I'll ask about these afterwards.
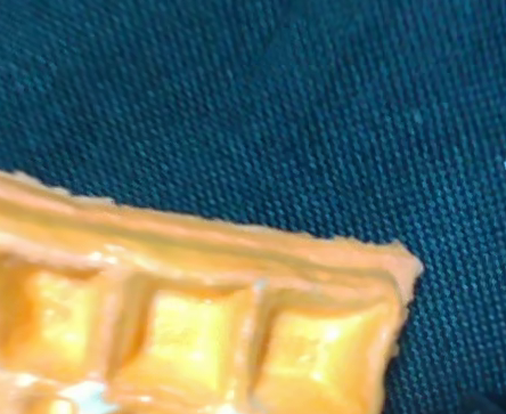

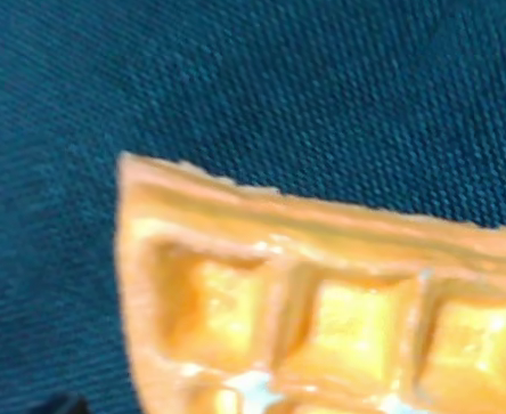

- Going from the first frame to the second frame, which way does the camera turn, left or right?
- Left.
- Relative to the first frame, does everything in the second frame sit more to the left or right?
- Right.
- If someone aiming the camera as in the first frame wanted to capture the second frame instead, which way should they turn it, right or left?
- Left.
